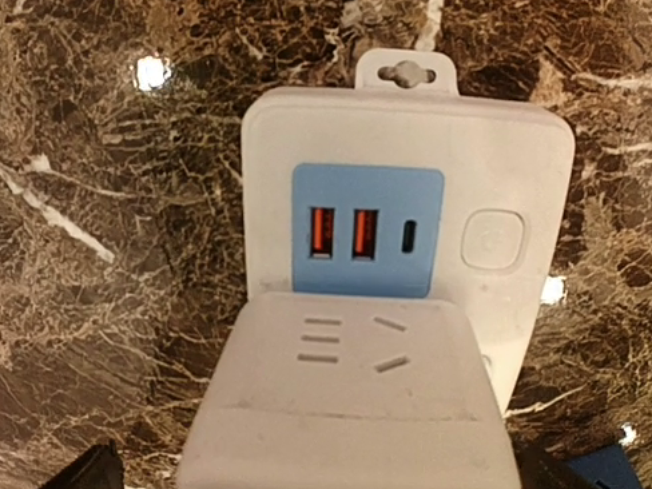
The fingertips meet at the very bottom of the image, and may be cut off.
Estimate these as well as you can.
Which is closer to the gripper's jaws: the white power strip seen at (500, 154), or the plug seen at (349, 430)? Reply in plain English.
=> Considering the white power strip seen at (500, 154) and the plug seen at (349, 430), the one nearest the gripper tips turns out to be the plug.
